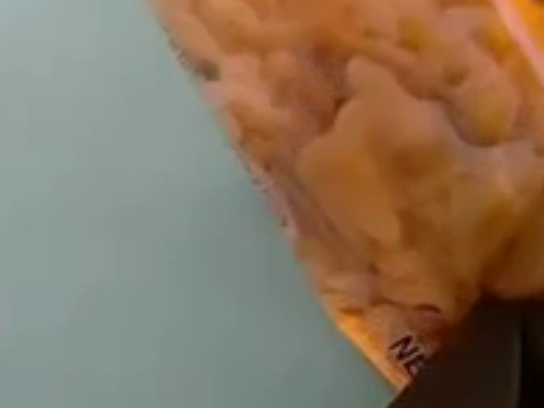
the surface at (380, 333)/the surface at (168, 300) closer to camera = surface at (380, 333)
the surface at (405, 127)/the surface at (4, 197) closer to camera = surface at (405, 127)
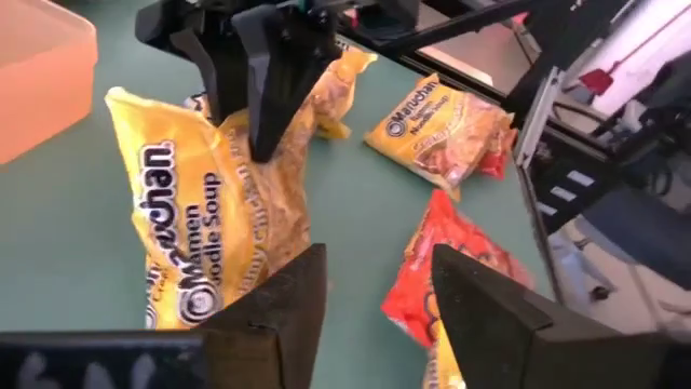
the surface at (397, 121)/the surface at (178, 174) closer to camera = surface at (178, 174)
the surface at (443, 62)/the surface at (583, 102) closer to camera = surface at (443, 62)
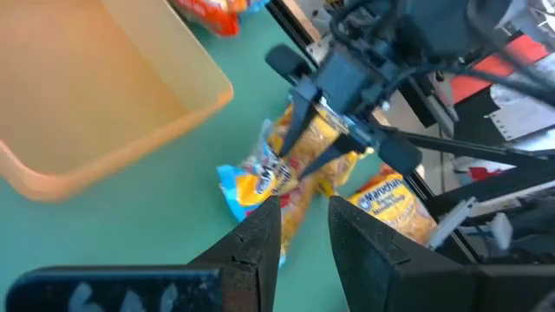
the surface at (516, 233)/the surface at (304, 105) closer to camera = surface at (304, 105)
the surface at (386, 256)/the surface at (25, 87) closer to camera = surface at (386, 256)
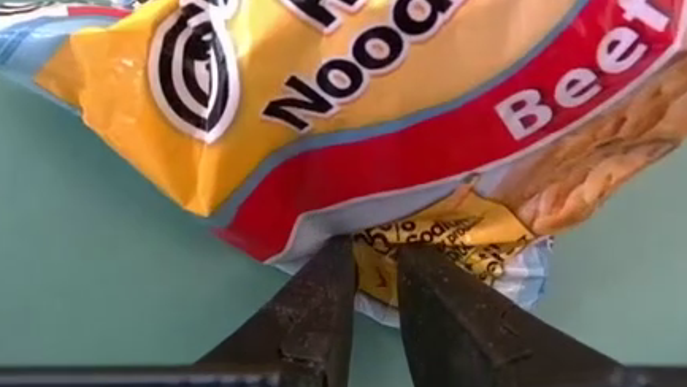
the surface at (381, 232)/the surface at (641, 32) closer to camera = surface at (641, 32)
